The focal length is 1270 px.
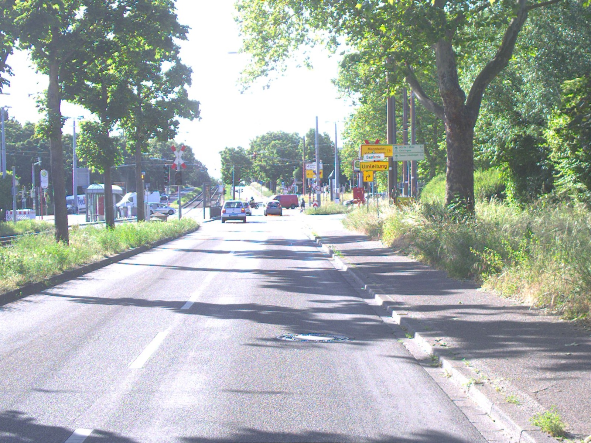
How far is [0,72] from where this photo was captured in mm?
22740

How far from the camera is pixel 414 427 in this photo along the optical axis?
8.49m

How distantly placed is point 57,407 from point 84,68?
24.9 m

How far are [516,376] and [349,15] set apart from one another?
24.6m

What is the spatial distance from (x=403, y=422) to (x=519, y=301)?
8395 millimetres

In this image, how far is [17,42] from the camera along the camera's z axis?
74.3 ft

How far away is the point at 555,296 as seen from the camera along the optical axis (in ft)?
52.0

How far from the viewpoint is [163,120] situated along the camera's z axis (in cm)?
5079

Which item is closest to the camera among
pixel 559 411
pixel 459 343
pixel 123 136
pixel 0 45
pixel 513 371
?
pixel 559 411

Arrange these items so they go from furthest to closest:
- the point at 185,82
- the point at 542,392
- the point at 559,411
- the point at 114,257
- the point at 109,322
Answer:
the point at 185,82 > the point at 114,257 > the point at 109,322 > the point at 542,392 > the point at 559,411

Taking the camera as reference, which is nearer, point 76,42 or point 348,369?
point 348,369

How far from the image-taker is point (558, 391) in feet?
30.2

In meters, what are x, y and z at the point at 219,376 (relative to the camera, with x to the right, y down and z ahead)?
(-0.64, 1.32, 10.78)

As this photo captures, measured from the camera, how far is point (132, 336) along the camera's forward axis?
13862 millimetres

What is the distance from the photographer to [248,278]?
78.0ft

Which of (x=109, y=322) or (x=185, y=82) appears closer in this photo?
(x=109, y=322)

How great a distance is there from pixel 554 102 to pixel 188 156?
27263mm

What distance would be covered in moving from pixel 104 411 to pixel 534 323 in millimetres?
6454

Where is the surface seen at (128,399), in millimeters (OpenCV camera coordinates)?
(-1249, 1330, 9491)

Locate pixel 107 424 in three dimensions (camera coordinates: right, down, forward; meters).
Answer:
(-1.27, 1.36, 8.54)

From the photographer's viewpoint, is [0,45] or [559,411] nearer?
[559,411]

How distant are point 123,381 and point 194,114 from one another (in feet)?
138

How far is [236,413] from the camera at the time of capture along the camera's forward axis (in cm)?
890
